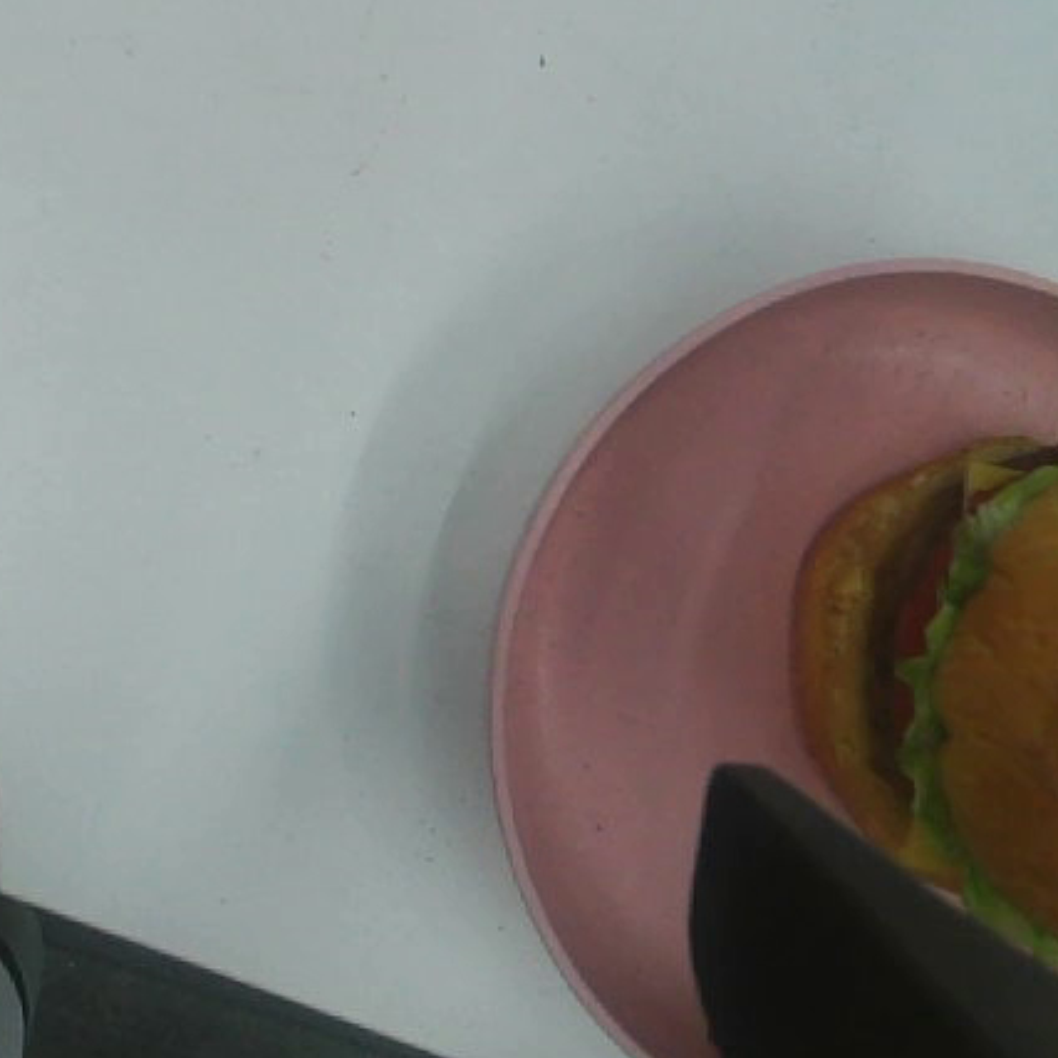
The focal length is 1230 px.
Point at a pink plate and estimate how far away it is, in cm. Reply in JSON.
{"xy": [642, 642], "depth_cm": 29.4}
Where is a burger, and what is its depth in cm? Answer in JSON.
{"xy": [972, 600], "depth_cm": 24.2}
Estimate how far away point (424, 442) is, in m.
0.295
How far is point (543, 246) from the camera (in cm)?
30.1
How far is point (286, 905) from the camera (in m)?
0.288
